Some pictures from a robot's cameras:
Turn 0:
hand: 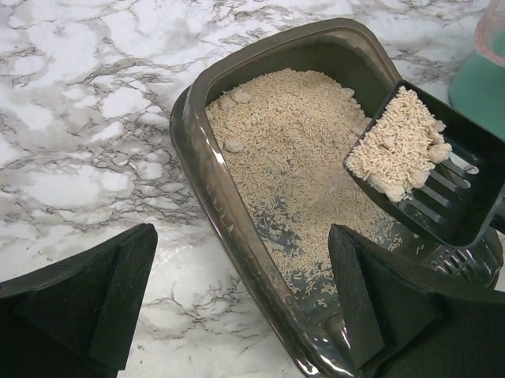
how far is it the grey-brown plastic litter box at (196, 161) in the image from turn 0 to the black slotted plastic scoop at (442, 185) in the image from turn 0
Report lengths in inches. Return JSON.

{"estimate_in": 8.3}

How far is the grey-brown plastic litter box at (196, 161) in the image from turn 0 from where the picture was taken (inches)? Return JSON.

{"estimate_in": 11.5}

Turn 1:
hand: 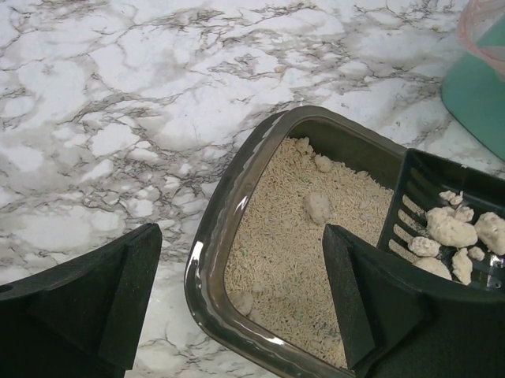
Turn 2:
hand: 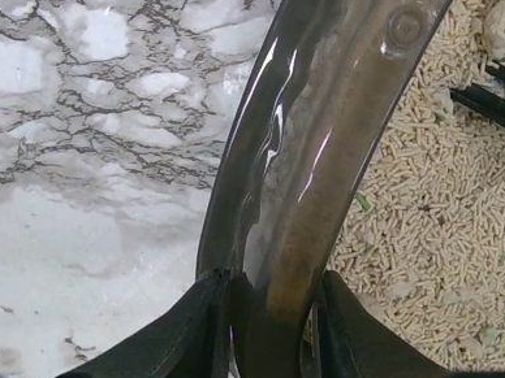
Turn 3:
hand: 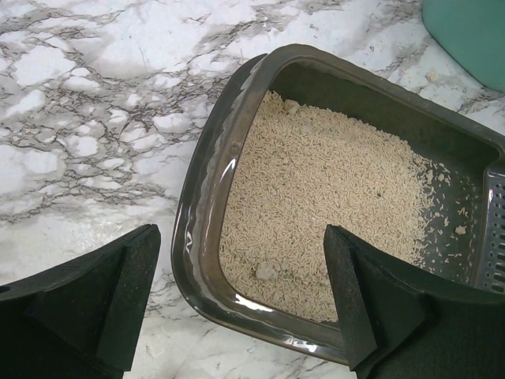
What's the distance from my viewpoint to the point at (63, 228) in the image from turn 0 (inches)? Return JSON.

{"estimate_in": 13.3}

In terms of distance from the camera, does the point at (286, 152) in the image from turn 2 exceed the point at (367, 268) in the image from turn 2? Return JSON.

{"estimate": false}

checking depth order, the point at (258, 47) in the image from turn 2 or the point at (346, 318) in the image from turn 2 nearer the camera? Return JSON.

{"estimate": "point at (346, 318) in the image from turn 2"}

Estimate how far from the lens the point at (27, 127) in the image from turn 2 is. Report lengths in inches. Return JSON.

{"estimate_in": 9.4}

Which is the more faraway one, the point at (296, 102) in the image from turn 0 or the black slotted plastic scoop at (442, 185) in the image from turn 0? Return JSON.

{"estimate": "point at (296, 102) in the image from turn 0"}

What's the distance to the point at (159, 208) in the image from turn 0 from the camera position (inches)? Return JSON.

{"estimate_in": 14.1}

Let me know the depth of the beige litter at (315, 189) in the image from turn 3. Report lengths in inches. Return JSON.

{"estimate_in": 13.2}

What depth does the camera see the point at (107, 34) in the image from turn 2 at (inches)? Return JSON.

{"estimate_in": 8.9}

